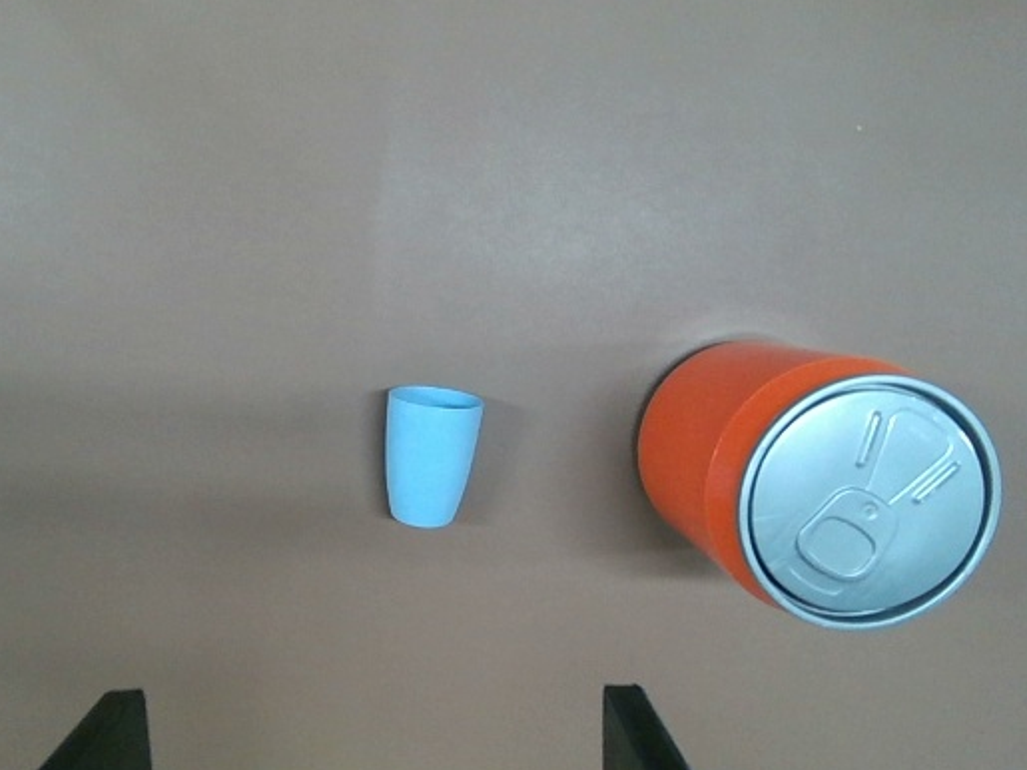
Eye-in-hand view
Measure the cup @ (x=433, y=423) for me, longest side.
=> about 11.9 cm
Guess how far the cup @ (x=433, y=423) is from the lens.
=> about 60.5 cm
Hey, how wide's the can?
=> about 16.7 cm
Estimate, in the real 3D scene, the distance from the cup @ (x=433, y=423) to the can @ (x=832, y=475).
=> about 28.0 cm
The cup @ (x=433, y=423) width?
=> about 7.0 cm
